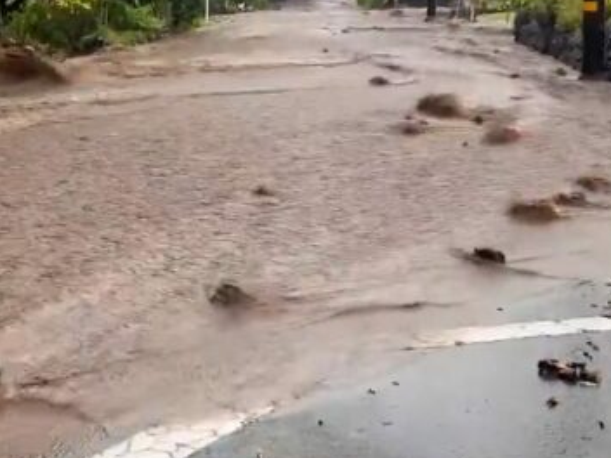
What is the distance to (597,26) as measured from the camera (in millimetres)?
21860

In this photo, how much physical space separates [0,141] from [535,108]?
24.0 ft

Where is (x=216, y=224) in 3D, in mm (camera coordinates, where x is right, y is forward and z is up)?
(-633, 9857, 29)

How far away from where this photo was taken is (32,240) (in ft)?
29.9

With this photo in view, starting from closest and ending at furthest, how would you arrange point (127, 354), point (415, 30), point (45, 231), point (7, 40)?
point (127, 354) < point (45, 231) < point (7, 40) < point (415, 30)

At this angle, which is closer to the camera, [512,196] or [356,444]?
[356,444]

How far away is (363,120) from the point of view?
16177 mm

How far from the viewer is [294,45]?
29397 mm

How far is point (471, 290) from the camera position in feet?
27.1

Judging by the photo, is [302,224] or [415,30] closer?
[302,224]

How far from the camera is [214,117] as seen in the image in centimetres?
1629

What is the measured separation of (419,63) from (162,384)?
19.5 metres

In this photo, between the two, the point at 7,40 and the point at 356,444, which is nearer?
the point at 356,444

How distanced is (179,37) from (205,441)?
91.5ft

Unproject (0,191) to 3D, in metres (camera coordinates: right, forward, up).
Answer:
(-2.41, 10.83, 0.29)

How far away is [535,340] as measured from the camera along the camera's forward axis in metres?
7.12

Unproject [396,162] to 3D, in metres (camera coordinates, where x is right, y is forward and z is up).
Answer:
(0.83, 13.08, 0.62)

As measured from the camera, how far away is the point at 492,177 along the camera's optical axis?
1236cm

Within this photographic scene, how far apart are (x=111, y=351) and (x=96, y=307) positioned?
0.82 meters

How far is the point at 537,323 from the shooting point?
7.47 meters

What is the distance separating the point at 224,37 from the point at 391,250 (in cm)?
2365

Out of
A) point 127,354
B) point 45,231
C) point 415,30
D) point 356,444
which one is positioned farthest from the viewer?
point 415,30

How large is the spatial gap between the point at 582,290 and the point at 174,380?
2887 millimetres
